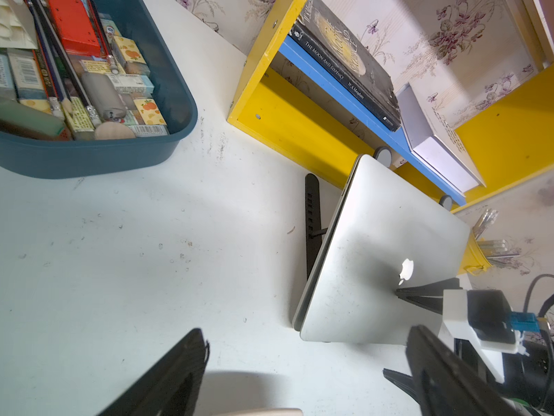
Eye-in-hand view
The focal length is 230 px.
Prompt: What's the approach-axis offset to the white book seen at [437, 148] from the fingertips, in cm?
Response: 35.3cm

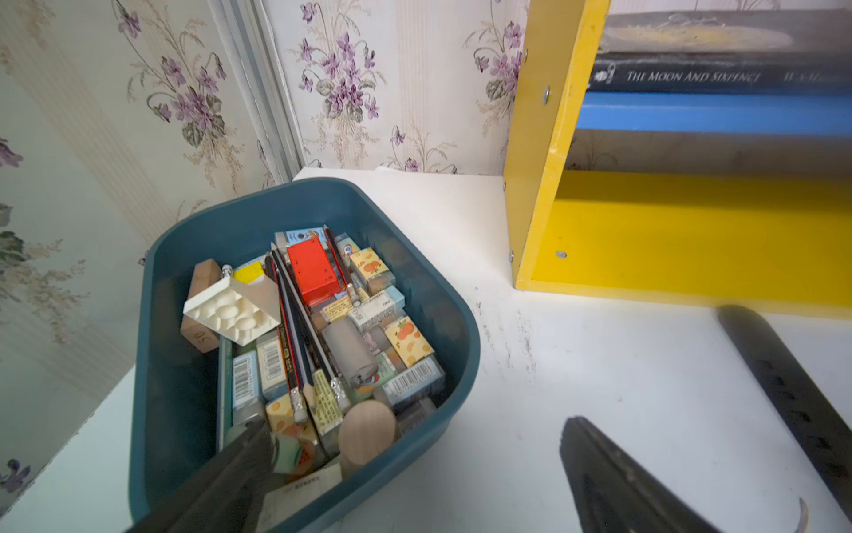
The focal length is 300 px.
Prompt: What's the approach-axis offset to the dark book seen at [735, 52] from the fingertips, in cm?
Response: 14.1cm

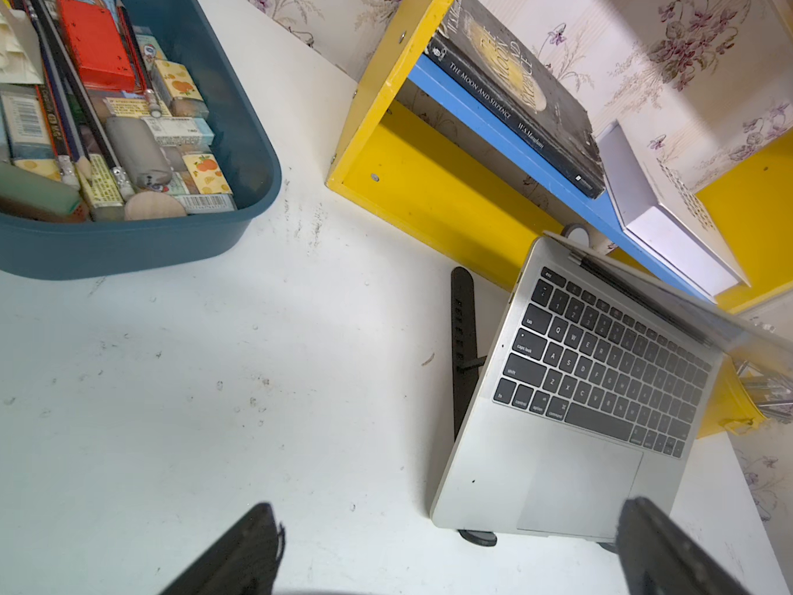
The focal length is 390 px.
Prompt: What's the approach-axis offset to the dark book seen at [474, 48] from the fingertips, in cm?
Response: 33.6cm

